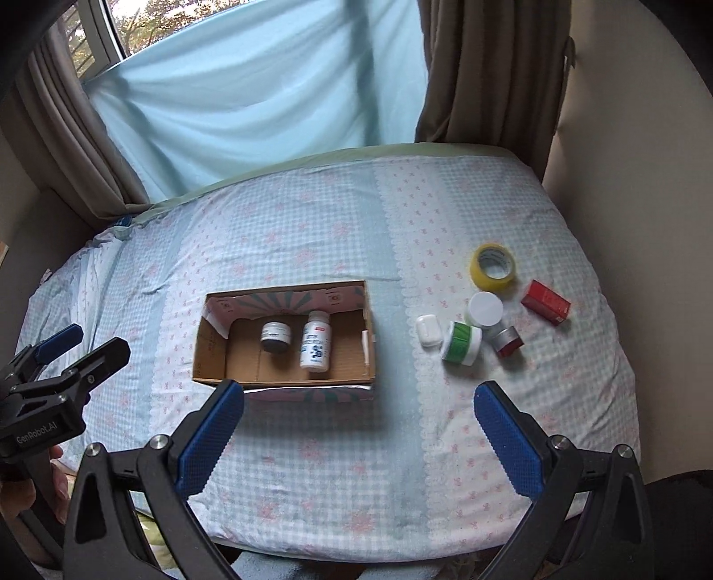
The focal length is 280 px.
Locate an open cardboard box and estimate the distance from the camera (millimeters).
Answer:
(247, 354), 508 millimeters

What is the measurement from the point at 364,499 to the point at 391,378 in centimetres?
21.9

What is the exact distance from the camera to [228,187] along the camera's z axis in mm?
760

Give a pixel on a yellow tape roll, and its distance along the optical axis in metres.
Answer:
(492,266), 0.528 metres

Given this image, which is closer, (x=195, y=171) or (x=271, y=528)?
(x=271, y=528)

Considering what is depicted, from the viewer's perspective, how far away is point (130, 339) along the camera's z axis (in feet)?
1.850

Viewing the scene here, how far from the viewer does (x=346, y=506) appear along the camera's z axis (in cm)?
36.0

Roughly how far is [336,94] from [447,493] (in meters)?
1.157

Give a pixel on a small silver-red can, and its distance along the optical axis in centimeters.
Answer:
(508, 341), 41.7 centimeters

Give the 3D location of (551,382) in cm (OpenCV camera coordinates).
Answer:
(36.3, 14.4, 40.0)

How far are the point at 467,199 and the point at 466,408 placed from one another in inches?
19.60

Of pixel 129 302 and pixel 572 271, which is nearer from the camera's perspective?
pixel 572 271

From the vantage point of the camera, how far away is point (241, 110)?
29.78 inches

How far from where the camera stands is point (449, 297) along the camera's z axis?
51.6 cm

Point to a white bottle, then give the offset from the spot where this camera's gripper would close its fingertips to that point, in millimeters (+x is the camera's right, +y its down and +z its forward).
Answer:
(315, 341), offset (-72, 25, 332)

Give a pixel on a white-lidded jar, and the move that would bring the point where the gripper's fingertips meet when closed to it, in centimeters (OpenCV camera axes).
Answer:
[485, 309], offset (23.0, -2.8, 32.3)

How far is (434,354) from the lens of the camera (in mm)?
473

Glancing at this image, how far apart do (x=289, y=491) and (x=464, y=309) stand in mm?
467

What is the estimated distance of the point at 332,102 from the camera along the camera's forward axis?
78.9 cm

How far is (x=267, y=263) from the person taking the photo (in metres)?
0.605

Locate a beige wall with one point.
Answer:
(624,133)

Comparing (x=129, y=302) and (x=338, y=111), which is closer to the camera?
(x=129, y=302)

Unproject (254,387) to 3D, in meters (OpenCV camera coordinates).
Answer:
(-0.158, 0.127, 0.388)
